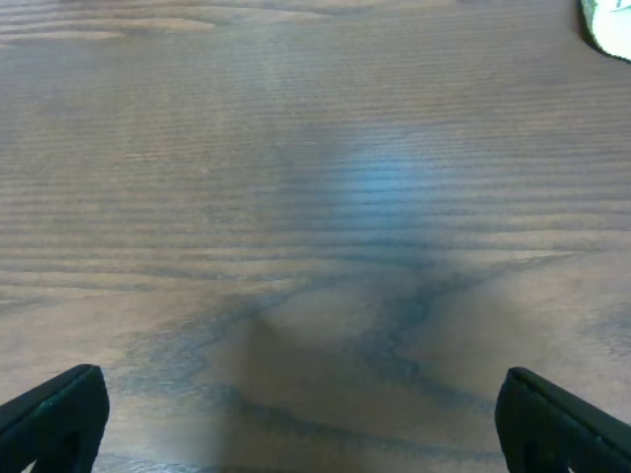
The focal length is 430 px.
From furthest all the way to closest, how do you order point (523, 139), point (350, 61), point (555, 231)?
point (350, 61)
point (523, 139)
point (555, 231)

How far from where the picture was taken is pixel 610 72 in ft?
0.824

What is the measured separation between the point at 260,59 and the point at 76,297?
0.573 feet

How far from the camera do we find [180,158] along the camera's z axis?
0.775 feet

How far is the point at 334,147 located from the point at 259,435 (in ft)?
0.487

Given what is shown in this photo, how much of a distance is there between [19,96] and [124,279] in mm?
154

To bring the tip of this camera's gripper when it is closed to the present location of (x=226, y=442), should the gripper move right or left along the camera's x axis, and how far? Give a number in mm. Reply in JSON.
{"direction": "left", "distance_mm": 32}

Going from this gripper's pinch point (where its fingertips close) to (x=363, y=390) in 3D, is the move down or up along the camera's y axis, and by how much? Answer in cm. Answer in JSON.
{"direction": "down", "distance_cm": 3.2}

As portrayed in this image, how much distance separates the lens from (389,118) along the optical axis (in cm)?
24.3

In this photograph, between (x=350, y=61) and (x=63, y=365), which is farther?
(x=350, y=61)

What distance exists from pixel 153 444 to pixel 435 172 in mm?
186

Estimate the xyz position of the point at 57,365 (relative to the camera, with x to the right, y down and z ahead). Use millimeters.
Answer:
(-119, 60, 190)

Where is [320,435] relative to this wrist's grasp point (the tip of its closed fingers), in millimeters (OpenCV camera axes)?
(7, 49, 81)

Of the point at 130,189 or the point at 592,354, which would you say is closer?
the point at 592,354

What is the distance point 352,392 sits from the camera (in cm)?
18.3

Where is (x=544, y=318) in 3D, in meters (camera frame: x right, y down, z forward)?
(0.102, 0.037, 0.194)

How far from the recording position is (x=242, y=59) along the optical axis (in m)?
0.266

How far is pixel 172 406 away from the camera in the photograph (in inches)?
7.16

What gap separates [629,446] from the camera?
63 millimetres

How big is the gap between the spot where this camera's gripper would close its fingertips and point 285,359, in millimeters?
97

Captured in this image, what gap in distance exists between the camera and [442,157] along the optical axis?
0.758ft

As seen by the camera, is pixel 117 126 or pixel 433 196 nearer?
pixel 433 196

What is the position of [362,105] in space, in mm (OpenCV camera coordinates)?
(27, -75, 247)

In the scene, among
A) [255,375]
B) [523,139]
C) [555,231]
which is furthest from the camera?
[523,139]

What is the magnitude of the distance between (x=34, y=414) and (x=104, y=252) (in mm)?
158

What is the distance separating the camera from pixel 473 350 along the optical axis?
0.620ft

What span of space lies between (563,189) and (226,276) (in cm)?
17.5
